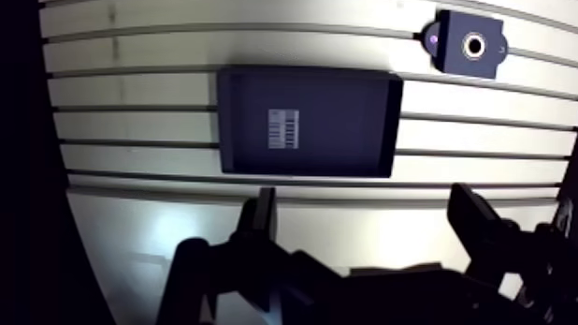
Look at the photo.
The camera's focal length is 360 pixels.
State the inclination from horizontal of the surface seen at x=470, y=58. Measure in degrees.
3°
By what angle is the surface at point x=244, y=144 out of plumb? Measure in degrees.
90°
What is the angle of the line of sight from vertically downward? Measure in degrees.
25°
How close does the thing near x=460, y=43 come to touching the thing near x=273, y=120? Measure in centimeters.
4.7 cm
